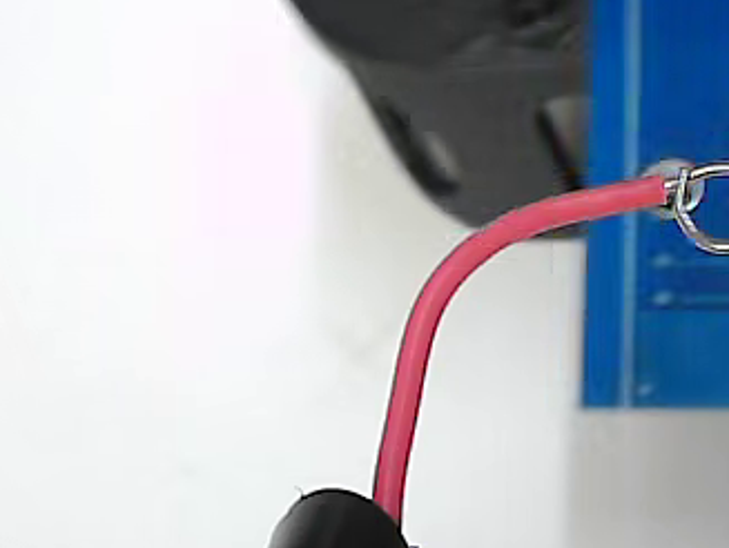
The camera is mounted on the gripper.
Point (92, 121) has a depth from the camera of 32.4 cm.
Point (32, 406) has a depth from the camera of 30.4 cm.
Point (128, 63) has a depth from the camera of 32.6 cm.
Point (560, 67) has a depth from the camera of 21.4 cm.
